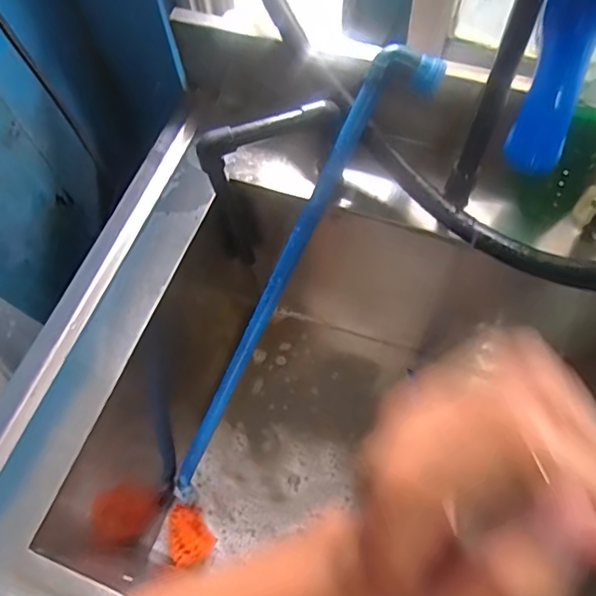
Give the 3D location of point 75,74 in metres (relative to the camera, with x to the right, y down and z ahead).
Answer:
(-0.303, -0.305, 0.710)

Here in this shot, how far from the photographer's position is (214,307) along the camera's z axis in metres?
0.737

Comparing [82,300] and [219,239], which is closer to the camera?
[82,300]

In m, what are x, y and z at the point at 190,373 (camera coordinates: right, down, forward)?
(-0.158, 0.111, 0.765)

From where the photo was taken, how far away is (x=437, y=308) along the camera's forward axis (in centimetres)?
86.7

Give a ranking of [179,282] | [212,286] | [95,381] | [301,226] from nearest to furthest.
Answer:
1. [95,381]
2. [301,226]
3. [179,282]
4. [212,286]

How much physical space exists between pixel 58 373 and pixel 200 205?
9.13 inches

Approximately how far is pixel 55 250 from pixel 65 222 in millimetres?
43

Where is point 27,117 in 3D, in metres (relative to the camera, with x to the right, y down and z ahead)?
(-0.327, -0.218, 0.632)

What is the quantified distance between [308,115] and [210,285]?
272 mm

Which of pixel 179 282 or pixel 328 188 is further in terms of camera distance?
pixel 179 282

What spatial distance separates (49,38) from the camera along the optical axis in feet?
2.188

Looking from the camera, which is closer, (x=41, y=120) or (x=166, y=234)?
(x=166, y=234)

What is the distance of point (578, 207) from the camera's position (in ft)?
1.932

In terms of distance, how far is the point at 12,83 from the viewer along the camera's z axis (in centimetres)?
59.7

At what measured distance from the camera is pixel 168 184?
1.988 feet

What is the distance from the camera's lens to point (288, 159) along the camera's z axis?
0.636 meters

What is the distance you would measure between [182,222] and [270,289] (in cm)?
12.6

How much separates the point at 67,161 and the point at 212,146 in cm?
30.7

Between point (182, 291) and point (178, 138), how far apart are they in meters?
0.186

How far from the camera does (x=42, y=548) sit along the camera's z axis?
1.555ft

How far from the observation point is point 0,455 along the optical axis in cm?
48.9

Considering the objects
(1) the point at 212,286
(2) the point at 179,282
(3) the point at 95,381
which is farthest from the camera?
(1) the point at 212,286
